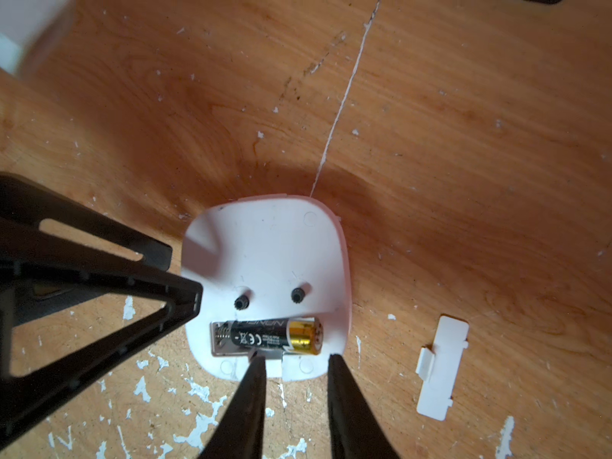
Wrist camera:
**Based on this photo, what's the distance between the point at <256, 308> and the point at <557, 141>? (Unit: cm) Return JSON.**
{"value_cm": 19.8}

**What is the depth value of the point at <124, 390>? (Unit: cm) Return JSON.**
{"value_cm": 18.6}

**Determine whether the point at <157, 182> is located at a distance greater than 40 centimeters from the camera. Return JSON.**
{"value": false}

